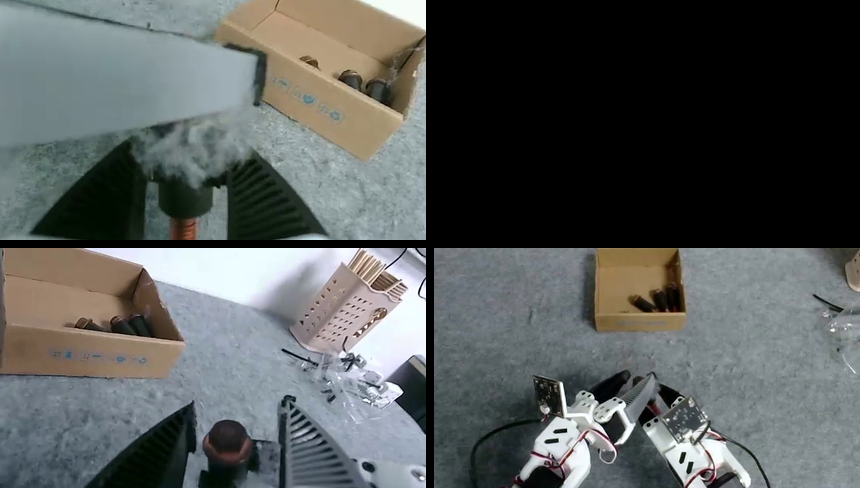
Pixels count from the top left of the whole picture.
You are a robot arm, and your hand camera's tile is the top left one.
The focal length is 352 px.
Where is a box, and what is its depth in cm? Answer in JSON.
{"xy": [314, 104], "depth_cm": 26.7}
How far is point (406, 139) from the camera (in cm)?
29.4
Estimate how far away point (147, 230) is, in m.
0.198
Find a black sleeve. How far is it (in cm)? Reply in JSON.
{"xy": [181, 195], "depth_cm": 11.0}
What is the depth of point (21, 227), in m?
0.187
